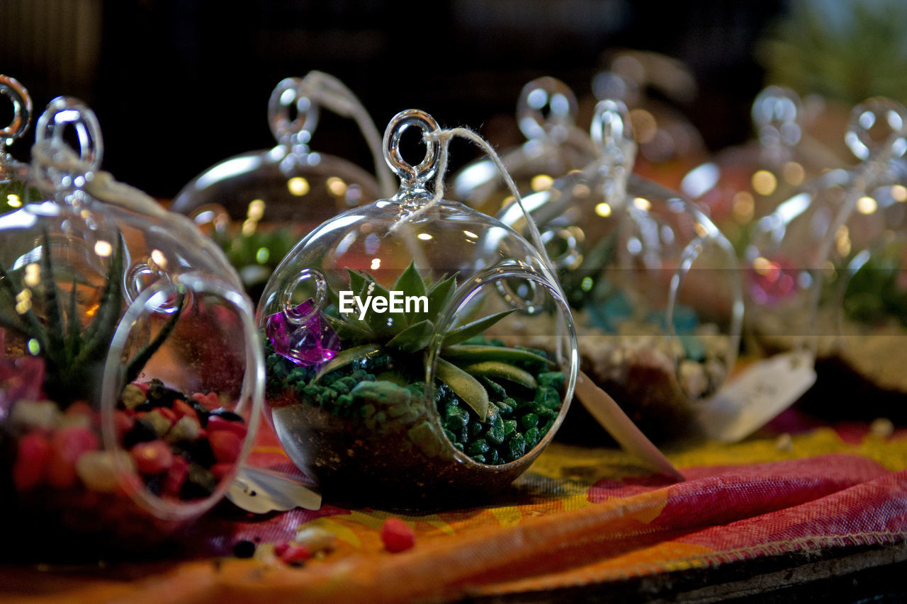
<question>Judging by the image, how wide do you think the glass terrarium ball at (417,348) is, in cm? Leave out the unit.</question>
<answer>7.9</answer>
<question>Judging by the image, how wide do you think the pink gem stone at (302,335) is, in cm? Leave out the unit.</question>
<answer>2.1</answer>
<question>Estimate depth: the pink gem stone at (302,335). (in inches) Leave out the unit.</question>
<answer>12.6</answer>
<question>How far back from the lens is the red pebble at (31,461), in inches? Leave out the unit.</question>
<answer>10.8</answer>
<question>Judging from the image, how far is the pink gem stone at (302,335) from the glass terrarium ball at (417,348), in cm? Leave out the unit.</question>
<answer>3.0</answer>
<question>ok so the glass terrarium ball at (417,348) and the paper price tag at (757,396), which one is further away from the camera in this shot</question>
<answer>paper price tag</answer>
